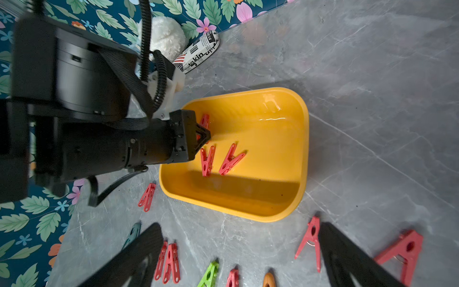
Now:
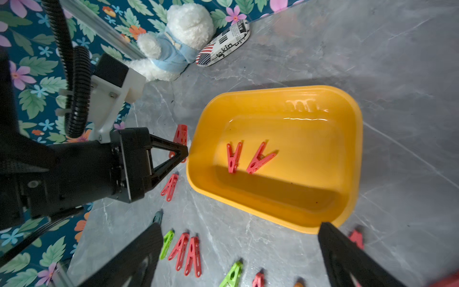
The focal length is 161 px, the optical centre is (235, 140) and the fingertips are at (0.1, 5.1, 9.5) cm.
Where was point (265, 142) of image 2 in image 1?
[235, 143]
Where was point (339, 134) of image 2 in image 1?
[296, 130]
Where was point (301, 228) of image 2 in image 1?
[270, 220]
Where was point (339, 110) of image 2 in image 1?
[293, 109]
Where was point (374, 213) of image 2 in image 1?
[329, 199]
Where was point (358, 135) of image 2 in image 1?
[307, 130]
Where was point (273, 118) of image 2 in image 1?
[242, 121]
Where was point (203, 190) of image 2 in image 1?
[180, 196]
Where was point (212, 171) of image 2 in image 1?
[187, 176]
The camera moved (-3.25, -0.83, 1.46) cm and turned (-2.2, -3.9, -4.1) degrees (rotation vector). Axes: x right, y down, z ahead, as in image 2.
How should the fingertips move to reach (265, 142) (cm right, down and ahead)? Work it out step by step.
Match in image 1: (235, 143)
Lens distortion: small
Corrected for the turn = (235, 143) rotated by (2.2, 3.9, 4.1) degrees = (246, 137)
Shift in x = 246 - 265 = -19 px
Pixels from centre = 246 - 235 = 11 px
Depth = (focal length · move right - pixels from centre · move ahead) / shift = (161 · (-3.25) - 11 · 1.46) / (-19) = (-523.25 - 16.06) / (-19) = -539.31 / (-19) = 28.4 cm
Right of the camera = (x - centre x) · depth / focal length = (265 - 235) · 28.4 / 161 = 5.3 cm
Down from the camera = (y - centre y) · depth / focal length = (142 - 140) · 28.4 / 161 = 0.4 cm
From the fingertips = (right, down, depth) - fingertips = (5.3, 0.4, 28.4) - (0.1, 5.1, 9.5) = (5.2, -4.7, 18.9) cm
Is that point where the fingertips would close? no
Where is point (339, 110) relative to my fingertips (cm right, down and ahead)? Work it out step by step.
Match in image 1: (293, 109)
Lens distortion: small
Corrected for the turn = (293, 109) rotated by (2.2, 3.9, 4.1) degrees = (309, 106)
Shift in x = 309 - 339 = -30 px
Pixels from centre = 309 - 235 = 74 px
Depth = (focal length · move right - pixels from centre · move ahead) / shift = (161 · (-3.25) - 74 · 1.46) / (-30) = (-523.25 - 108.04) / (-30) = -631.29 / (-30) = 21.0 cm
Right of the camera ≈ 13.6 cm
Down from the camera ≈ -3.5 cm
From the fingertips = (right, down, depth) - fingertips = (13.6, -3.5, 21.0) - (0.1, 5.1, 9.5) = (13.5, -8.6, 11.5) cm
Is that point where the fingertips would close? no
